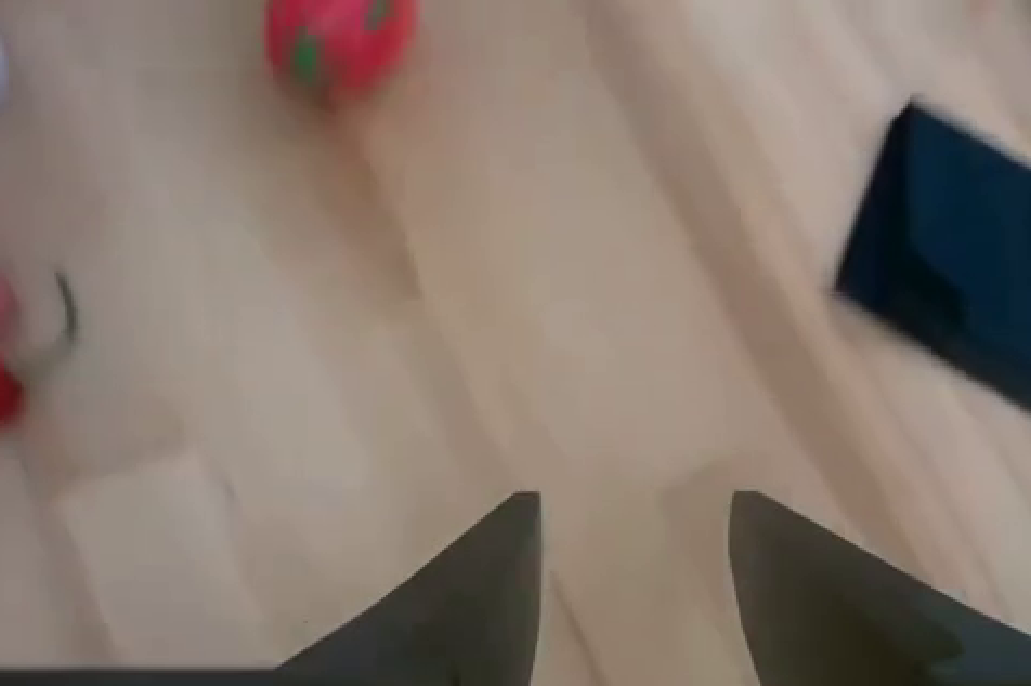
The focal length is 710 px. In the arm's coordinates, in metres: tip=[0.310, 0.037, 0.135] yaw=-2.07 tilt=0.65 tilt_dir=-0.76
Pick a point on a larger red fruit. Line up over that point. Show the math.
Larger red fruit: pixel (336, 40)
Going straight down, the gripper lands at: (528, 554)
Offset right in the picture ≈ -0.076 m
Offset up in the picture ≈ 0.170 m
Picture right, in the arm's axes = (cos(yaw), sin(yaw)) = (cos(-2.07), sin(-2.07)) = (-0.479, -0.878)
Picture up, in the arm's axes = (-sin(yaw), cos(yaw)) = (0.878, -0.479)
Move = offset right × picture right + offset up × picture up = -0.076 × (-0.479, -0.878) + 0.170 × (0.878, -0.479) = (0.186, -0.015) m
Target = tip + move = (0.310, 0.037) + (0.186, -0.015) = (0.496, 0.022) m
Distance to move = √(0.186² + (-0.015)²) = 0.187 m
Already lined up (within 0.02 m)? 0.187 ≥ 0.02, so no
